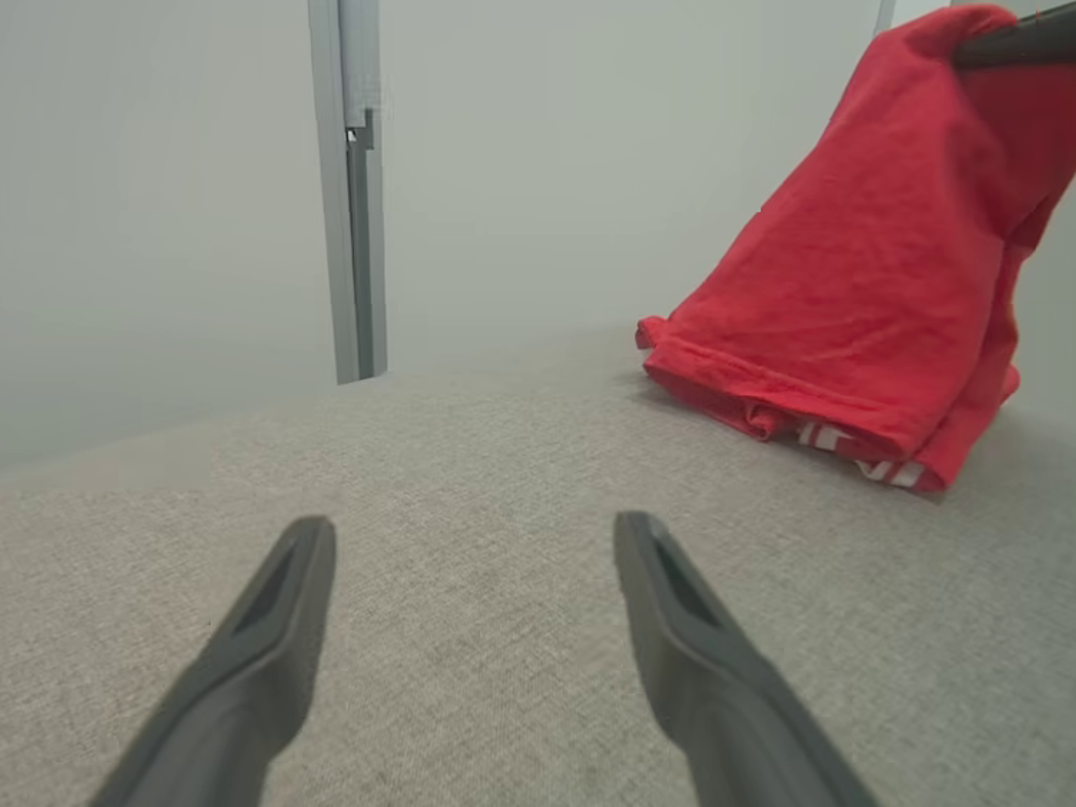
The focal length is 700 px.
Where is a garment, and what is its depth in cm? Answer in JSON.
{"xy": [889, 281], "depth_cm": 29.5}
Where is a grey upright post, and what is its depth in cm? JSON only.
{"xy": [348, 151], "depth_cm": 65.6}
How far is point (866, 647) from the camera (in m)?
0.20
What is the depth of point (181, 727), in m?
0.06
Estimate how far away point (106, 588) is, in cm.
21.0
